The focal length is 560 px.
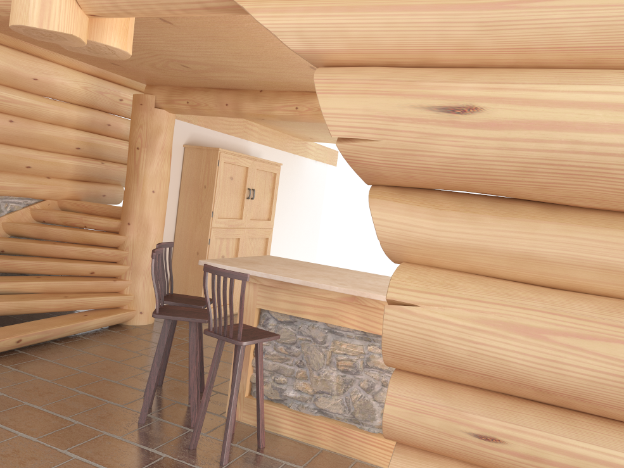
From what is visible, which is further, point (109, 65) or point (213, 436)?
point (109, 65)

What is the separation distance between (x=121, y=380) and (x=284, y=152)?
6.26 m

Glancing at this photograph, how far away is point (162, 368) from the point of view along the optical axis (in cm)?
510

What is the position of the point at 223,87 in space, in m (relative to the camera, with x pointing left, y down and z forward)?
(1.03, -1.71, 6.56)

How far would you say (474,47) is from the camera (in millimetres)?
2239

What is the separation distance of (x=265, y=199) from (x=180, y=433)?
17.2 ft

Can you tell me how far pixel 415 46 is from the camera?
234cm

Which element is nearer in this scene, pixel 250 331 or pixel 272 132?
pixel 250 331

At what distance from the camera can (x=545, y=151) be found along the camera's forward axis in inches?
79.4

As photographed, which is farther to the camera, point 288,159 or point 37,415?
point 288,159

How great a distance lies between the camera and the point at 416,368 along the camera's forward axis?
7.60 feet

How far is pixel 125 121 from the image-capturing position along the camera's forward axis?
8.42 metres

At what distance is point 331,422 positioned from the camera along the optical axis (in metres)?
4.23

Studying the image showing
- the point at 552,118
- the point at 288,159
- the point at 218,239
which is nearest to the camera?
the point at 552,118

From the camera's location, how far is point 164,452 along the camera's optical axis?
12.7ft

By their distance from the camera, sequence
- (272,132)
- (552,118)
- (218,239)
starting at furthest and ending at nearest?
(272,132) > (218,239) > (552,118)

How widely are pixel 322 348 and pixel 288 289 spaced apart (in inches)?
20.6

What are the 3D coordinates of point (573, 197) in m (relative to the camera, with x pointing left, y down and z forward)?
(-0.98, -0.14, 2.11)

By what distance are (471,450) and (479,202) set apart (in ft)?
3.23

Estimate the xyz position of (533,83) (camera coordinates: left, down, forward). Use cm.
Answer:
(-82, -56, 208)

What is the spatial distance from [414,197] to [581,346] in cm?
86

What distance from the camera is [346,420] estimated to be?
13.9ft

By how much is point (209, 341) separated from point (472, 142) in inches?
209
